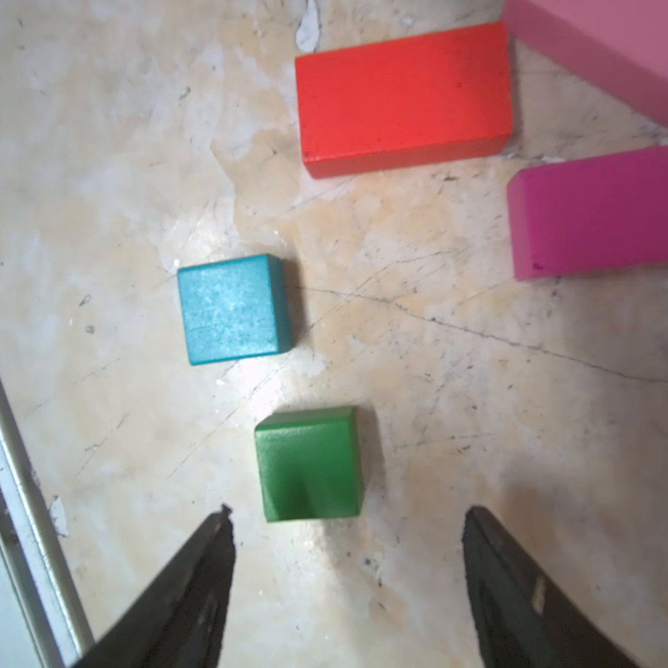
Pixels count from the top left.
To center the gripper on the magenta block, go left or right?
right
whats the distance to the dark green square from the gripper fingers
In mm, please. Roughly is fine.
26
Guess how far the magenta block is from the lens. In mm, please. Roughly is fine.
102
